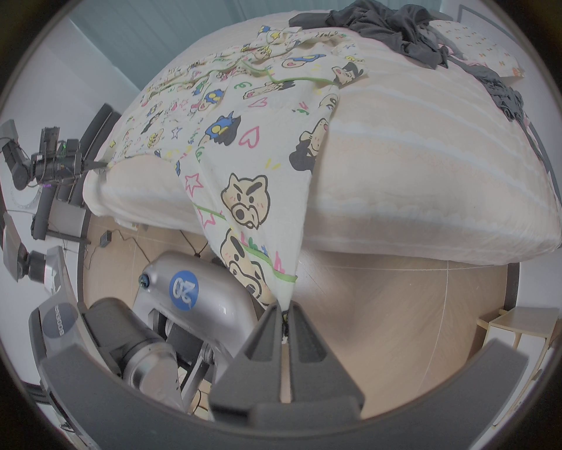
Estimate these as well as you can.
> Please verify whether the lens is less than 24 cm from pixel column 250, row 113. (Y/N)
Y
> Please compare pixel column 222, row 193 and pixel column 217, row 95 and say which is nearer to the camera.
pixel column 222, row 193
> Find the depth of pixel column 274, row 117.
11.5 cm
